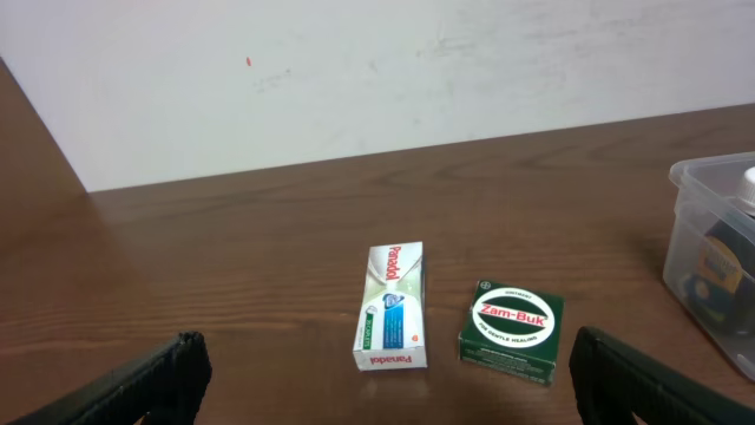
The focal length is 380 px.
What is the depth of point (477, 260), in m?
0.37
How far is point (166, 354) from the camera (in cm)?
8.0
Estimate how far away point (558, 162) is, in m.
0.50
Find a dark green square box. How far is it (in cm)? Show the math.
Location: (510, 334)
Edge pixels: (466, 321), (558, 342)
Span in the image = sqrt((558 - 466)^2 + (342 - 321)^2) = 94 px
Actual span: about 6.1 cm
Depth = focal length * actual span / span in the image = 380 * 6.1 / 94 = 24.7 cm
